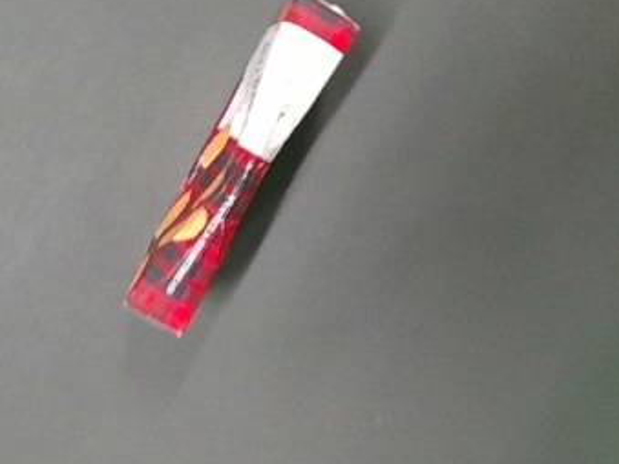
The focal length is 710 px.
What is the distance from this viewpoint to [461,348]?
0.56m

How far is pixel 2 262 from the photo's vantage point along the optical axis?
51.1cm

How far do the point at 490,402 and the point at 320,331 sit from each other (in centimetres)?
15.5

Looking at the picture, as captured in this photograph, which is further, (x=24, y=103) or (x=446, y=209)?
(x=446, y=209)

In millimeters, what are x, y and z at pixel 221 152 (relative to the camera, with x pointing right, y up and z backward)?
(-59, 51, -475)

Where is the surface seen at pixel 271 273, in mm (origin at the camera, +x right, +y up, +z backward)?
(-30, -32, -536)

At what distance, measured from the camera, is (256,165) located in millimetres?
410

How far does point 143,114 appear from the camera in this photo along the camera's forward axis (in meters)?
0.51

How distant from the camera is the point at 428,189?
53.9cm

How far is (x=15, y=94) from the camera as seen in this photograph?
1.620 ft

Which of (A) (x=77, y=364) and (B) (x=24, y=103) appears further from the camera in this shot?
(A) (x=77, y=364)

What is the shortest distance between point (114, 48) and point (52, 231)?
13.6 centimetres

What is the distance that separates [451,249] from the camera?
0.55 metres

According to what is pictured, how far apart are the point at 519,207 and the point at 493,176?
32 millimetres

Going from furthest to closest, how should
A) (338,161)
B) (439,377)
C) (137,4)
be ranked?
(439,377) → (338,161) → (137,4)

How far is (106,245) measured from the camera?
1.699 feet

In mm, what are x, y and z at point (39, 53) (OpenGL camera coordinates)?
(-186, 121, -492)

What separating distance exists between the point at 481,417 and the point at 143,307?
0.30 meters

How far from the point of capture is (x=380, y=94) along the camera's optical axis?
0.52 m

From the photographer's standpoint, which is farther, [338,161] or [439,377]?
[439,377]

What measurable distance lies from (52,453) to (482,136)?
413 millimetres

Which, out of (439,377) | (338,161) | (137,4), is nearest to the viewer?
(137,4)

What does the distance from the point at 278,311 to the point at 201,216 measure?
0.15m
